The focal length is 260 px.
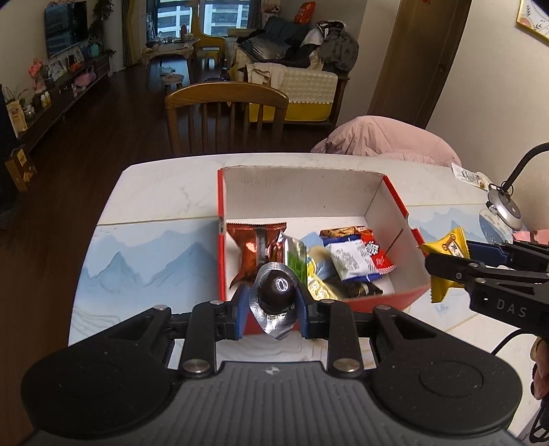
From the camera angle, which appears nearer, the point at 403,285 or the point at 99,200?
the point at 403,285

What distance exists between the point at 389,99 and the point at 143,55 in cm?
288.0

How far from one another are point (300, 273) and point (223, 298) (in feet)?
0.453

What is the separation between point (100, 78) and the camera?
2.673 meters

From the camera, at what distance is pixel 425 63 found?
5.733ft

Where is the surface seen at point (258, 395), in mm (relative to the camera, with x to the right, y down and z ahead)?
(-3, 38, 49)

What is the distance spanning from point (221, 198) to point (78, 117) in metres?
3.010

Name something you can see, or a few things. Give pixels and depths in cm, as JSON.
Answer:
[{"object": "blue mountain-print mat", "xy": [137, 260], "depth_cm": 36.3}, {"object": "open red box", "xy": [398, 202], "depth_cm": 37.0}, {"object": "wooden chair", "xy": [228, 93], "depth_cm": 82.8}, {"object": "small packet", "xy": [471, 176], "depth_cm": 68.8}, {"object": "table", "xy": [154, 192], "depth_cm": 46.2}, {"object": "pink jacket", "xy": [387, 140], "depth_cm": 78.1}]

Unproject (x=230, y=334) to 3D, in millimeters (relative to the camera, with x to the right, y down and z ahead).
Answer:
(-17, 45, 101)

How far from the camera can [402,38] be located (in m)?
1.534

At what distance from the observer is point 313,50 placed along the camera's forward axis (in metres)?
1.691

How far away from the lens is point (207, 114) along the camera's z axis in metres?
2.170

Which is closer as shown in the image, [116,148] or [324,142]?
[324,142]

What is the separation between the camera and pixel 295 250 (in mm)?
353

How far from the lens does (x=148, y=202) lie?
0.443 m

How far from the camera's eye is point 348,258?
0.349 metres

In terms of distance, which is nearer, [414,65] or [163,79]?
[414,65]

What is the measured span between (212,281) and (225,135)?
183.7cm
